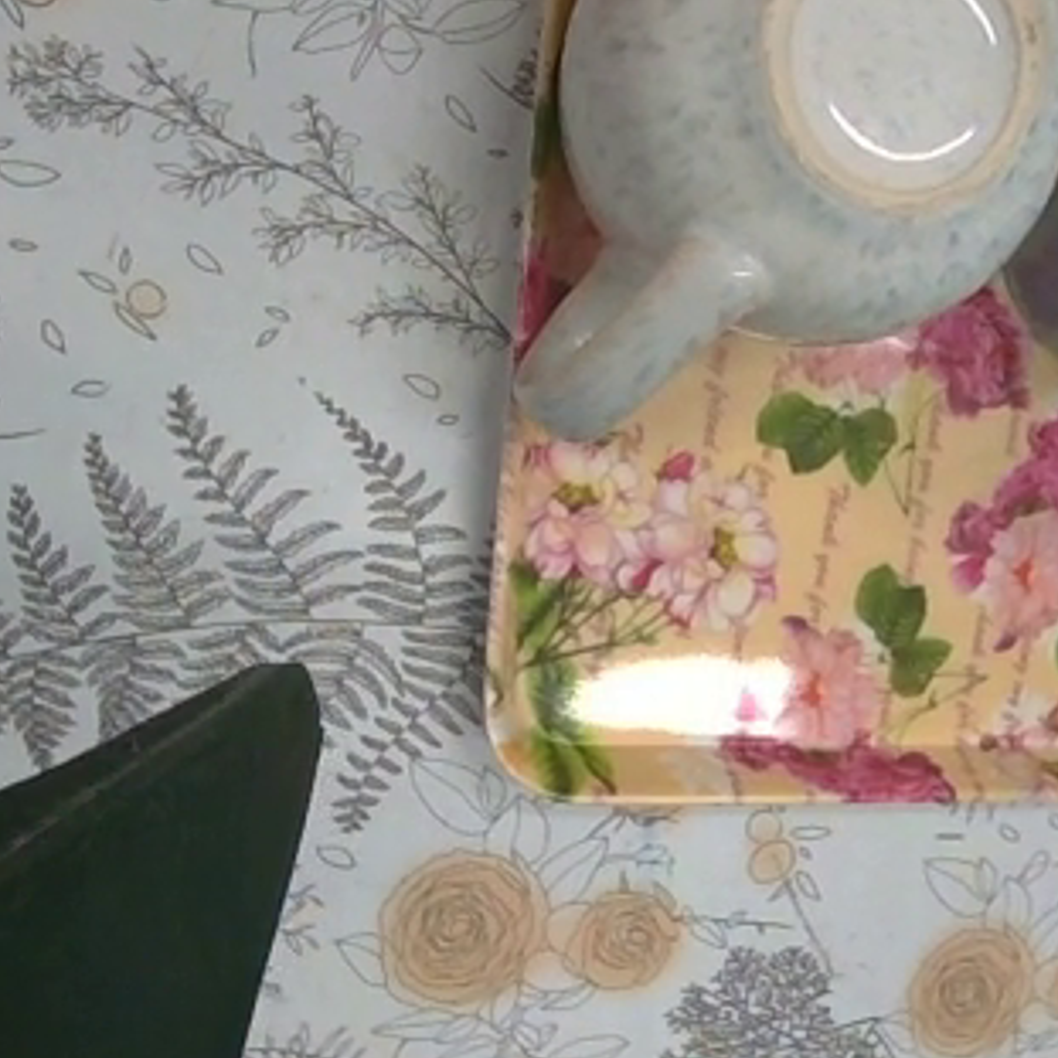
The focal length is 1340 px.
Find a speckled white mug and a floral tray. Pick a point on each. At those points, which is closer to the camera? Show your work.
Speckled white mug: at (821, 35), depth ≈ 22.0 cm
Floral tray: at (858, 573), depth ≈ 33.6 cm
Comparison: 22.0 < 33.6
Closer to the camera: speckled white mug
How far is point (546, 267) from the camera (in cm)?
28.8
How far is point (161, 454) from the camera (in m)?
0.279
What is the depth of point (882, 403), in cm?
33.0
